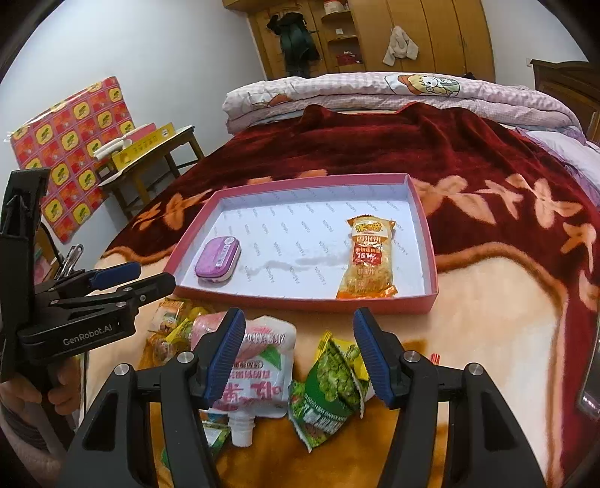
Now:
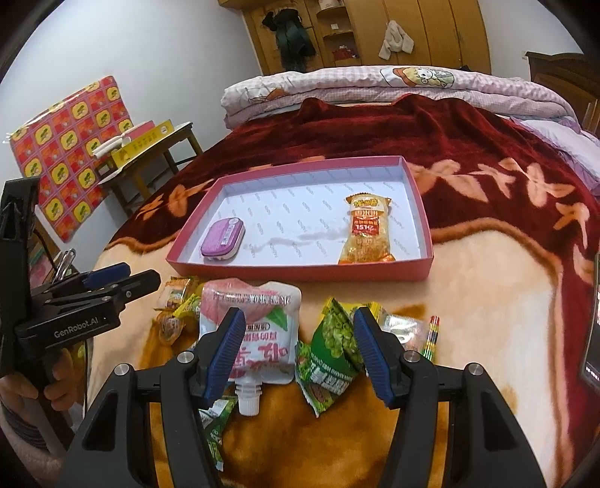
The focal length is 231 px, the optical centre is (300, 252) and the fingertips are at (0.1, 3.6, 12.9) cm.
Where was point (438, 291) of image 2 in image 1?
[441, 325]
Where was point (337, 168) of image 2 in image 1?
[339, 185]
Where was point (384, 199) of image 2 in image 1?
[388, 223]
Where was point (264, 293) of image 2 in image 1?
[258, 331]
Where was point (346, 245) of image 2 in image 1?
[346, 274]
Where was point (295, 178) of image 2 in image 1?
[295, 194]
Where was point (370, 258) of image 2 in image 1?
[371, 290]
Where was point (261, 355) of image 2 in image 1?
[254, 393]
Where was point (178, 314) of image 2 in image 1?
[171, 339]
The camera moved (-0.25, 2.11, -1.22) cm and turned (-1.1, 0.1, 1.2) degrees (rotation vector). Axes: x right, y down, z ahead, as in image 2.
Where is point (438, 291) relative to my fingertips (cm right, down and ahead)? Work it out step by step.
In image 1: (441, 325)
Lens distortion: too large to triangulate
Depth by eye ~ 17.0 cm
Right of the camera ~ 11.8 cm
Down from the camera ~ 3.3 cm
From the fingertips = (right, down, depth) - fingertips = (11.8, 3.3, 17.0) - (0.1, 3.6, 12.9) = (11.7, -0.3, 4.1) cm
Would closing now pinch that exact spot? no
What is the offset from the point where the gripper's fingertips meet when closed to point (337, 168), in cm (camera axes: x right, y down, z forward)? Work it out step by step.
In image 1: (339, 185)
Lens distortion: too large to triangulate
Depth by eye ~ 29.6 cm
Right of the camera ~ 5.0 cm
Down from the camera ~ -11.4 cm
From the fingertips = (right, down, depth) - fingertips = (5.0, -11.4, 29.6) - (0.1, 3.6, 12.9) = (4.9, -15.0, 16.7) cm
Would closing now pinch that exact spot? no
